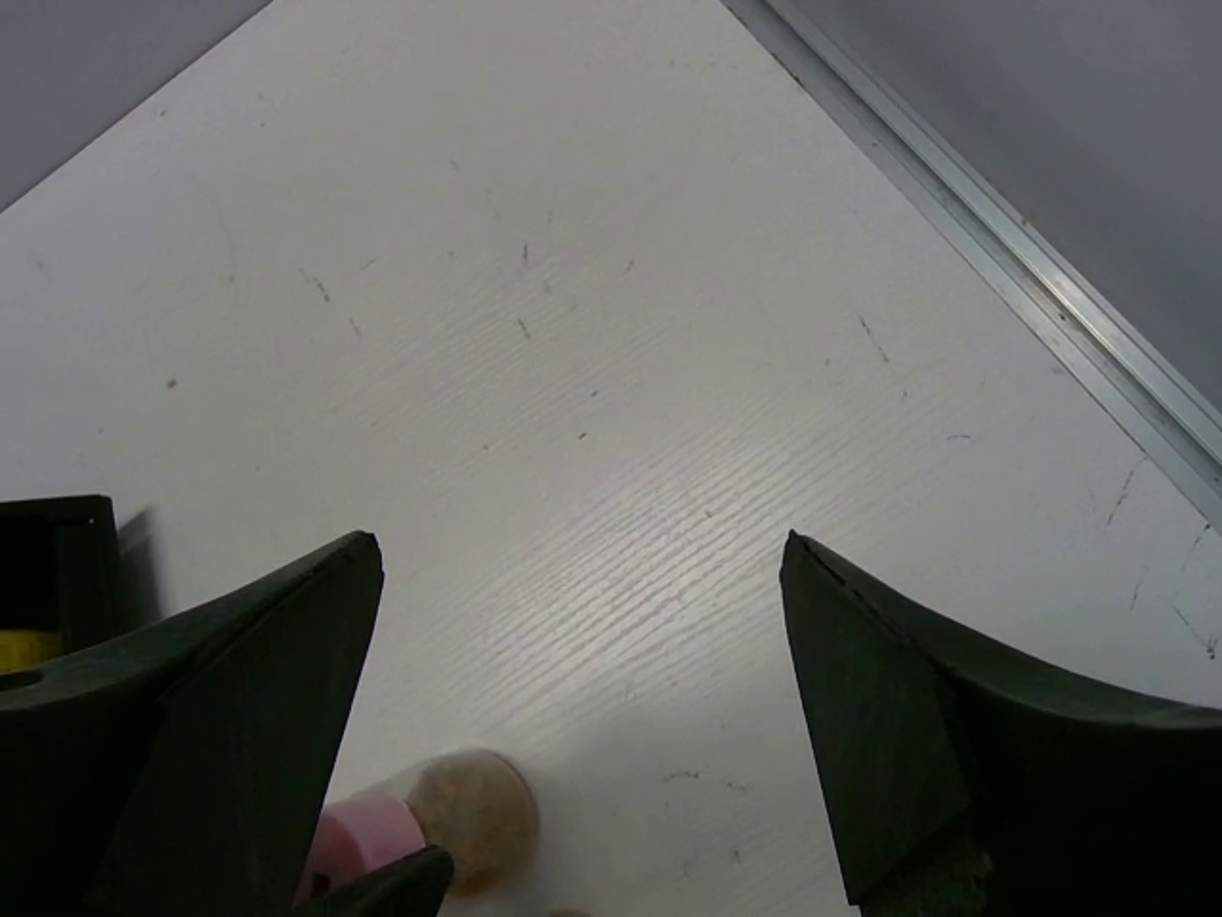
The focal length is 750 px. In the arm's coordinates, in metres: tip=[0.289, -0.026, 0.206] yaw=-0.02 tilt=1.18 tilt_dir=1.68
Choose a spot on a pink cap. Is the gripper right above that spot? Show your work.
Pink cap: pixel (367, 831)
Where the gripper would land: (726, 624)
Offset right in the image ≈ -0.104 m
Offset up in the image ≈ -0.073 m
Image right, in the arm's axes = (cos(yaw), sin(yaw)) = (cos(-0.02), sin(-0.02)) = (1.000, -0.020)
Image up, in the arm's axes = (-sin(yaw), cos(yaw)) = (0.020, 1.000)
Move = offset right * image right + offset up * image up = -0.104 * (1.000, -0.020) + (-0.073) * (0.020, 1.000) = (-0.105, -0.071) m
New position = tip + move = (0.289, -0.026) + (-0.105, -0.071) = (0.184, -0.097) m
Distance to move = sqrt((-0.105)^2 + (-0.071)^2) = 0.127 m
Lined up (within 0.02 m)? 0.127 >= 0.02, so no
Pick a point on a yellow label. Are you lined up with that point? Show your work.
Yellow label: pixel (23, 648)
Where the gripper would land: (726, 624)
Offset right in the image ≈ -0.344 m
Offset up in the image ≈ -0.013 m
Image right, in the arm's axes = (cos(yaw), sin(yaw)) = (cos(-0.02), sin(-0.02)) = (1.000, -0.020)
Image up, in the arm's axes = (-sin(yaw), cos(yaw)) = (0.020, 1.000)
Move = offset right * image right + offset up * image up = -0.344 * (1.000, -0.020) + (-0.013) * (0.020, 1.000) = (-0.344, -0.006) m
New position = tip + move = (0.289, -0.026) + (-0.344, -0.006) = (-0.055, -0.032) m
Distance to move = sqrt((-0.344)^2 + (-0.006)^2) = 0.344 m
Lined up (within 0.02 m)? 0.344 >= 0.02, so no
